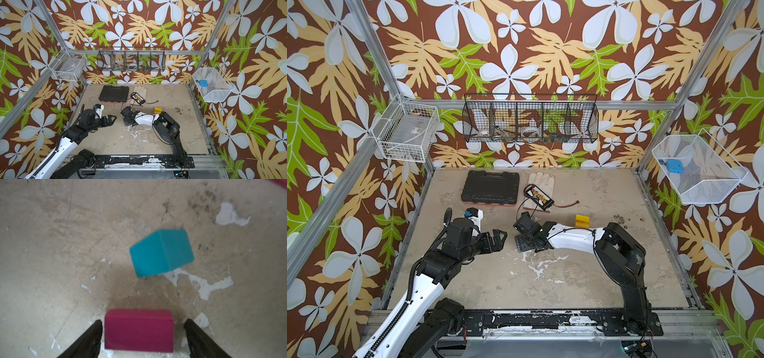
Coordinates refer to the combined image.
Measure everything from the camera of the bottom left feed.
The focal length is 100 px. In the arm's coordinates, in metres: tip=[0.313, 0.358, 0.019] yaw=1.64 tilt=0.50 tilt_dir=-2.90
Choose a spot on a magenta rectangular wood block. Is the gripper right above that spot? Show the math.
Magenta rectangular wood block: pixel (139, 331)
Spot straight below the gripper: (142, 325)
Offset right in the picture ≈ -0.001 m
Offset up in the picture ≈ 0.000 m
Picture right, in the arm's axes = (cos(yaw), sin(yaw)) = (cos(1.64), sin(1.64)) = (-0.069, 0.998)
Picture up, in the arm's axes = (-sin(yaw), cos(yaw)) = (-0.998, -0.069)
Move = offset right × picture right + offset up × picture up = -0.001 × (-0.069, 0.998) + 0.000 × (-0.998, -0.069) = (0.000, -0.001) m
Goal = tip + move = (0.313, 0.358) + (0.000, -0.001) = (0.313, 0.357) m
Distance to move = √(0.000² + (-0.001)²) = 0.001 m
Lined up (within 0.02 m)? 0.001 < 0.02, so yes
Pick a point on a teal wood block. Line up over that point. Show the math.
Teal wood block: pixel (161, 251)
Spot straight below the gripper: (142, 325)
Offset right in the picture ≈ 0.016 m
Offset up in the picture ≈ 0.061 m
Picture right, in the arm's axes = (cos(yaw), sin(yaw)) = (cos(1.64), sin(1.64)) = (-0.069, 0.998)
Picture up, in the arm's axes = (-sin(yaw), cos(yaw)) = (-0.998, -0.069)
Move = offset right × picture right + offset up × picture up = 0.016 × (-0.069, 0.998) + 0.061 × (-0.998, -0.069) = (-0.062, 0.012) m
Goal = tip + move = (0.313, 0.358) + (-0.062, 0.012) = (0.251, 0.370) m
Distance to move = √((-0.062)² + 0.012²) = 0.063 m
Already lined up (within 0.02 m)? 0.063 ≥ 0.02, so no
